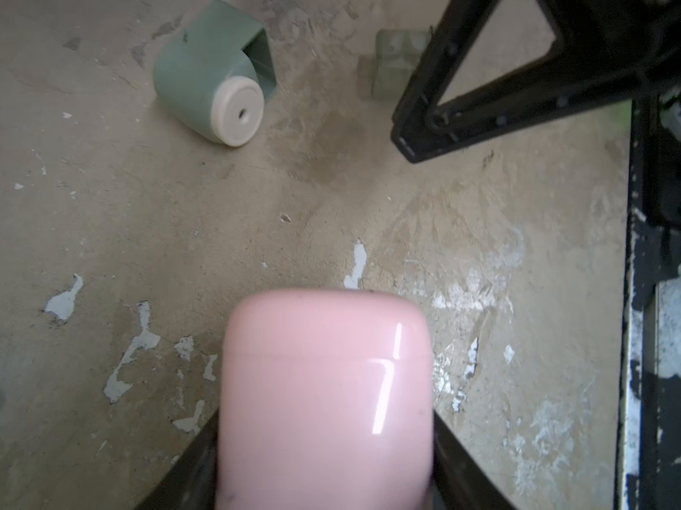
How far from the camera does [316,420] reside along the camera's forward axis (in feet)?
0.205

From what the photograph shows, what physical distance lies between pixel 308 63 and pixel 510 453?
33.0cm

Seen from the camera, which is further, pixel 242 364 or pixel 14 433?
pixel 14 433

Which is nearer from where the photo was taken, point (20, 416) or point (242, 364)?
point (242, 364)

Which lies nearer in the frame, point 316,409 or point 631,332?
point 316,409

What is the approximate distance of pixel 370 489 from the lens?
6.3cm

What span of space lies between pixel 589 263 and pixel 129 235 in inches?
13.74

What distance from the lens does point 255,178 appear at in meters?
0.233

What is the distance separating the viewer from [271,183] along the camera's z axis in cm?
23.2

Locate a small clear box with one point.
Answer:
[396,57]

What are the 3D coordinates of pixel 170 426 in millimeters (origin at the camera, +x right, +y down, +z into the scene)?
(-109, 102, 179)

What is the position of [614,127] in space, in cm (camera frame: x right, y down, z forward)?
(23.7, -10.4, 25.8)

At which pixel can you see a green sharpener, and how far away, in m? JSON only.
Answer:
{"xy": [209, 84], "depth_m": 0.190}

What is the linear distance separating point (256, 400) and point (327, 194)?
0.604 ft

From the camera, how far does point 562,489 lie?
17.9 centimetres

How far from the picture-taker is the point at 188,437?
17.8 centimetres

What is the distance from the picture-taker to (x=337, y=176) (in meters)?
0.235

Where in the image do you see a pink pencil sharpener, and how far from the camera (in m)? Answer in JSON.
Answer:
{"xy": [325, 389], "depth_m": 0.063}

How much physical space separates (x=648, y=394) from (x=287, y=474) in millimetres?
253

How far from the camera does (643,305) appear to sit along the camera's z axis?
213 millimetres
